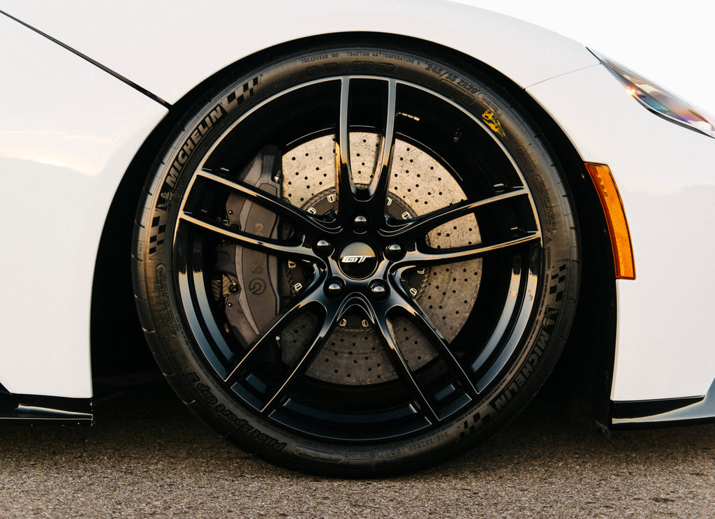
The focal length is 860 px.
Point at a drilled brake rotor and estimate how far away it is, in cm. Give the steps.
Location: (424, 286)
Opposite edges: (376, 133), (388, 378)
Span in pixels = √((388 − 376)² + (378 − 133)²) = 245 px
Physical span ≈ 39.7 cm
Depth = focal length × physical span ÷ span in pixels = 860 × 39.7 ÷ 245 = 139.4 cm
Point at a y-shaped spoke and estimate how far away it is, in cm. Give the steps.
Location: (268, 202)
Opposite edges: (197, 171), (338, 231)
Span in pixels = √((338 − 197)² + (231 − 171)²) = 153 px
Physical span ≈ 23.0 cm
Depth = focal length × physical span ÷ span in pixels = 860 × 23.0 ÷ 153 = 129.3 cm
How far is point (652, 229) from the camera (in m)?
1.27
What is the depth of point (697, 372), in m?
1.32
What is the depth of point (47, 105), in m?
1.24
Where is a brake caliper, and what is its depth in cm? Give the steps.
Location: (246, 262)
Opposite edges: (244, 344), (264, 147)
Span in pixels = √((264 − 244)² + (344 − 147)²) = 198 px
Physical span ≈ 31.3 cm
Depth = focal length × physical span ÷ span in pixels = 860 × 31.3 ÷ 198 = 135.9 cm
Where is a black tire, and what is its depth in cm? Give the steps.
Location: (355, 260)
Opposite edges: (137, 284), (576, 231)
Span in pixels = √((576 − 137)² + (284 − 231)²) = 442 px
Physical span ≈ 67.3 cm
Depth = focal length × physical span ÷ span in pixels = 860 × 67.3 ÷ 442 = 130.9 cm
